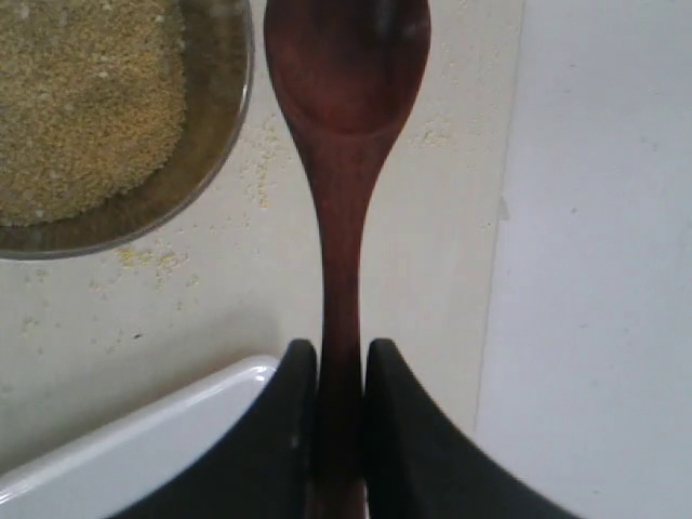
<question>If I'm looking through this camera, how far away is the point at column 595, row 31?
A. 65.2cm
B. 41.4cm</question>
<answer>B</answer>
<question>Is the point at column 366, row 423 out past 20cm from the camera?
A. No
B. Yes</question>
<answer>A</answer>
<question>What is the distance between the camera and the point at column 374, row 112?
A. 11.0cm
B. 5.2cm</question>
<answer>A</answer>
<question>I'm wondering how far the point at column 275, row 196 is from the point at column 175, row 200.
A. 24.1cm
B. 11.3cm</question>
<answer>B</answer>
